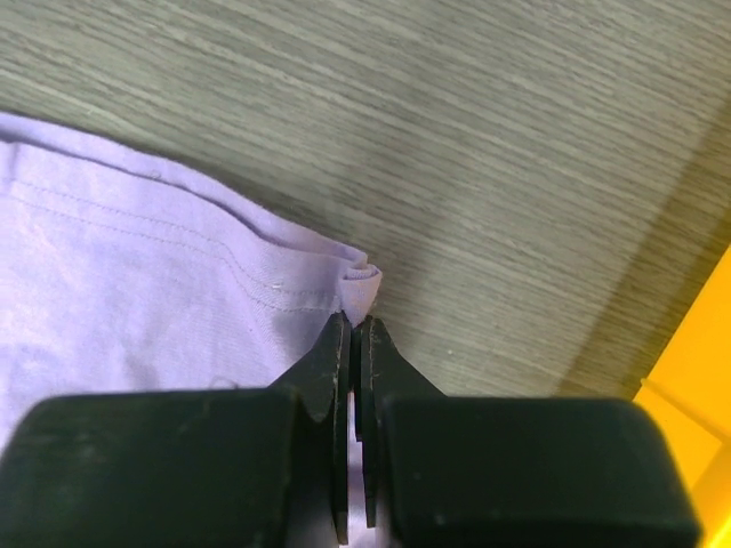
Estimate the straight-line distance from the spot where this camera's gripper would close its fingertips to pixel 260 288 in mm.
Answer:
36

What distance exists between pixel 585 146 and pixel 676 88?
0.035 m

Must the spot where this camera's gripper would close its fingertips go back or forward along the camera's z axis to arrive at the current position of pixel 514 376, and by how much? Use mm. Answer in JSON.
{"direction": "forward", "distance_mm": 20}

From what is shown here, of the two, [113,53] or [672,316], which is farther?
[672,316]

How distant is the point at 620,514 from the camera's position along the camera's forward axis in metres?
0.029

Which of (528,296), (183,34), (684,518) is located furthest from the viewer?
(528,296)

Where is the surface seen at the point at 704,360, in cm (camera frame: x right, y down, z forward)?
(10.9, 2.8, 14.3)

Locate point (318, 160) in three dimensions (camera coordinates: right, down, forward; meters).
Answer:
(-0.016, -0.037, 0.148)

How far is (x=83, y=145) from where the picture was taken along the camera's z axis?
14.2 cm

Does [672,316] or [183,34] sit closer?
[183,34]

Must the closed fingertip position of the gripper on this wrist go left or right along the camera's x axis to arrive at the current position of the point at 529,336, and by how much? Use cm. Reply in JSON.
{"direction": "right", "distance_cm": 6.3}

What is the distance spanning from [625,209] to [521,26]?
0.071 metres

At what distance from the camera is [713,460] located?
12.1 cm

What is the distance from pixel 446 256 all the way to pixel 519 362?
1.99 inches

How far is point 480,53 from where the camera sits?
0.142 meters

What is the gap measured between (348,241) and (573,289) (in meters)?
0.084

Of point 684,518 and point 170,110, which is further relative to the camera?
point 170,110

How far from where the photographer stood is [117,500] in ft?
0.097

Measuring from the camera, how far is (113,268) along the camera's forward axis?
0.499 feet

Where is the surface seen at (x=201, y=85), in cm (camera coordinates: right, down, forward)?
(-5.2, -6.0, 14.1)

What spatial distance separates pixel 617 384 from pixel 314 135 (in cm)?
14.6

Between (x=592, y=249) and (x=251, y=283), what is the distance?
121 mm

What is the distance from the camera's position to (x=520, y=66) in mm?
144

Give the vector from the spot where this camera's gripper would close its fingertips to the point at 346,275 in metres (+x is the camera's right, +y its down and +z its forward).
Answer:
(-0.004, -0.017, 0.003)

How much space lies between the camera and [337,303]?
0.511 feet

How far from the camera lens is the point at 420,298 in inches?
6.31

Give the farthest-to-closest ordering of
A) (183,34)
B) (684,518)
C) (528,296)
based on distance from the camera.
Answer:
1. (528,296)
2. (183,34)
3. (684,518)
